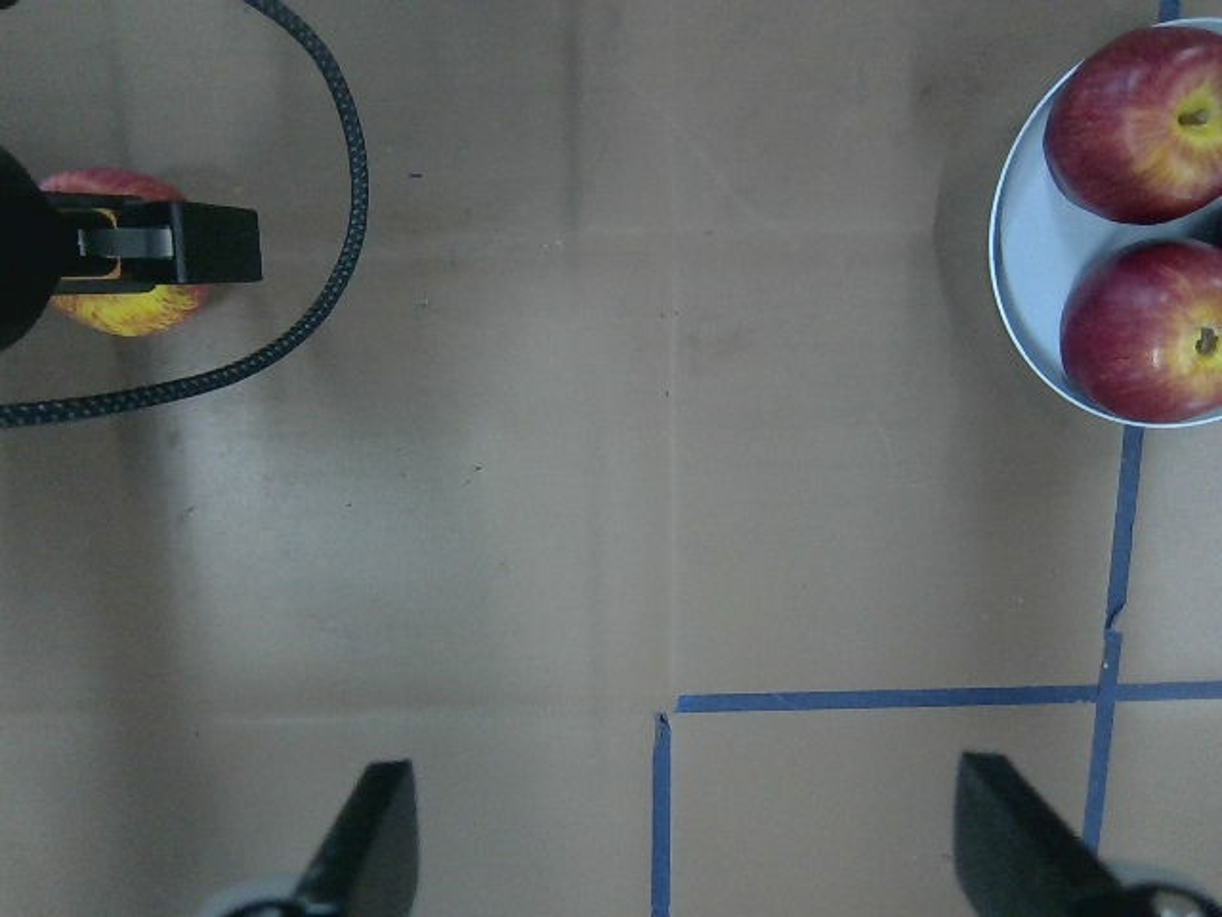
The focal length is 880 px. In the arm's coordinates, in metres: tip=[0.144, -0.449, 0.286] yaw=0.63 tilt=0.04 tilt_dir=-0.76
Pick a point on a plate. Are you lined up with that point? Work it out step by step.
Plate: at (1045, 239)
Spot straight below the gripper: (637, 501)
Offset right in the picture ≈ 0.195 m
Offset up in the picture ≈ 0.124 m
Picture right, in the arm's axes = (cos(yaw), sin(yaw)) = (cos(0.63), sin(0.63)) = (0.808, 0.589)
Picture up, in the arm's axes = (-sin(yaw), cos(yaw)) = (-0.589, 0.808)
Move = offset right × picture right + offset up × picture up = 0.195 × (0.808, 0.589) + 0.124 × (-0.589, 0.808) = (0.085, 0.215) m
Target = tip + move = (0.144, -0.449) + (0.085, 0.215) = (0.229, -0.234) m
Length of the move = √(0.085² + 0.215²) = 0.231 m
Lined up (within 0.02 m)? 0.231 ≥ 0.02, so no
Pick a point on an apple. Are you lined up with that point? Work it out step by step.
Apple: at (1135, 119)
Spot straight below the gripper: (637, 501)
Offset right in the picture ≈ 0.198 m
Offset up in the picture ≈ 0.164 m
Picture right, in the arm's axes = (cos(yaw), sin(yaw)) = (cos(0.63), sin(0.63)) = (0.808, 0.589)
Picture up, in the arm's axes = (-sin(yaw), cos(yaw)) = (-0.589, 0.808)
Move = offset right × picture right + offset up × picture up = 0.198 × (0.808, 0.589) + 0.164 × (-0.589, 0.808) = (0.063, 0.249) m
Target = tip + move = (0.144, -0.449) + (0.063, 0.249) = (0.207, -0.200) m
Length of the move = √(0.063² + 0.249²) = 0.257 m
Lined up (within 0.02 m)? 0.257 ≥ 0.02, so no
